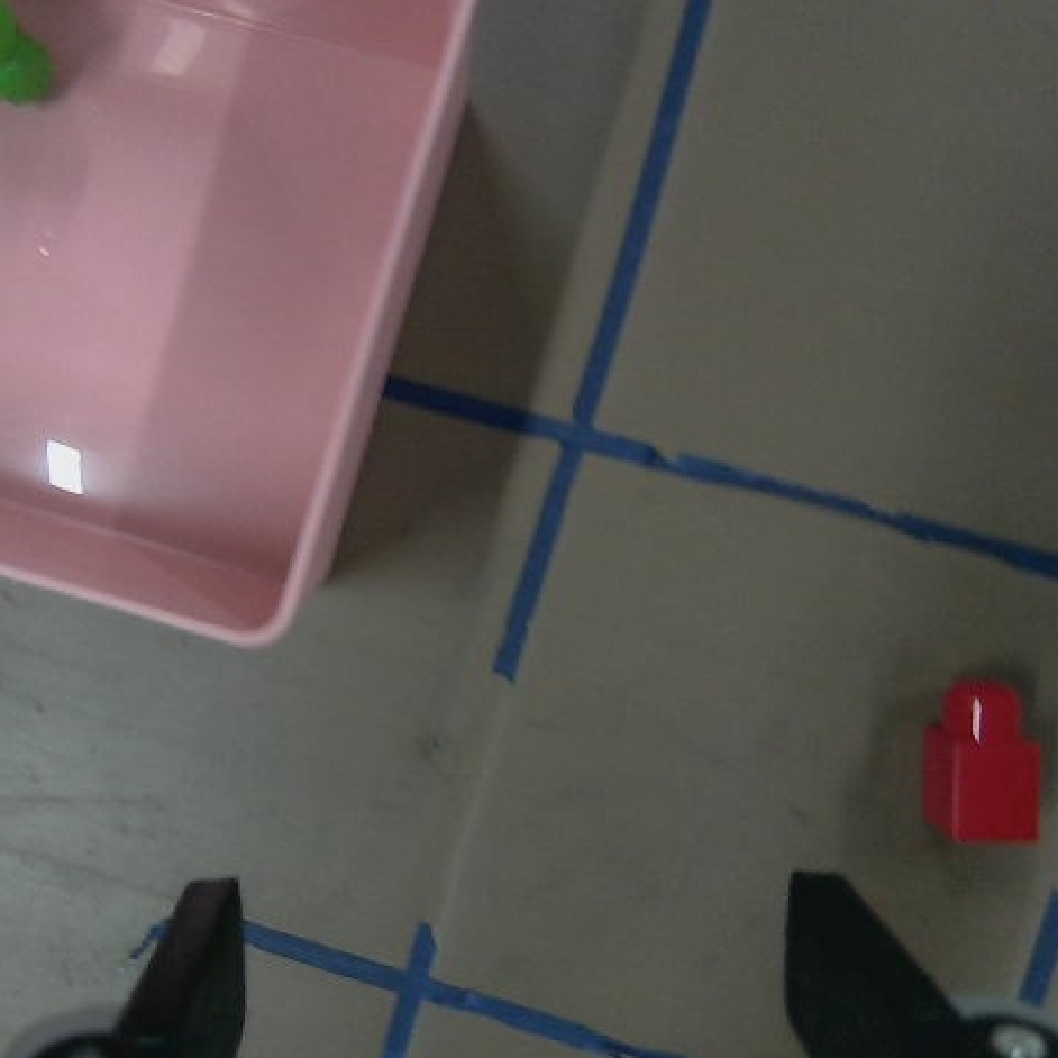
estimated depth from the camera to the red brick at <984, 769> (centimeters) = 38.4
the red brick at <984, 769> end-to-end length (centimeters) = 6.0
